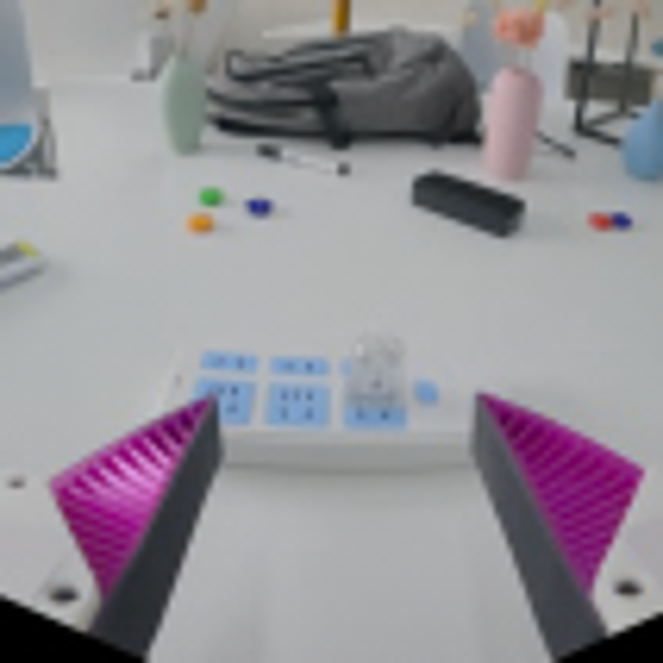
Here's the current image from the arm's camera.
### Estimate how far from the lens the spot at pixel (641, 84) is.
257.0 cm.

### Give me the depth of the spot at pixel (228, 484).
31.8 cm.

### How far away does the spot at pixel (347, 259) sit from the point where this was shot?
54.1 cm.

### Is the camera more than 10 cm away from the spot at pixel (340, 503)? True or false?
True.

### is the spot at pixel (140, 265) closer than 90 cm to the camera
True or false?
True.

